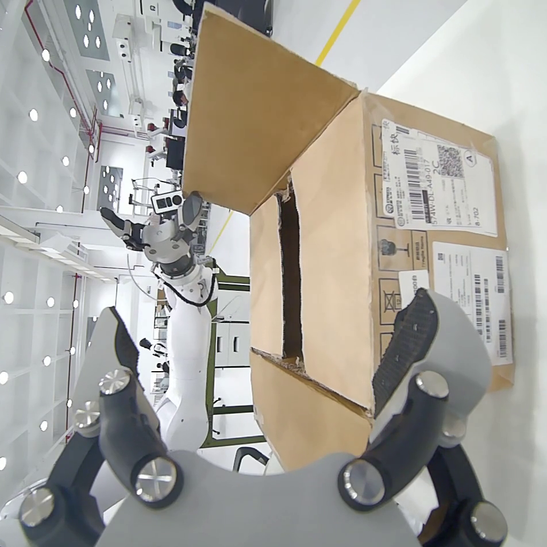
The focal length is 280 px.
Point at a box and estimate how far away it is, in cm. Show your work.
Location: (391, 203)
Edge pixels: (330, 74), (367, 422)
Apparent size = √((367 - 330)² + (422 - 74)²) = 350 px
True size ≈ 25.2 cm
Depth = focal length · true size / apparent size = 280 · 25.2 / 350 = 20.2 cm
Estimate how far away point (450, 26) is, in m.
0.284
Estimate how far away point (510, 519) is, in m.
0.222
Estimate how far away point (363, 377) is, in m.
0.190
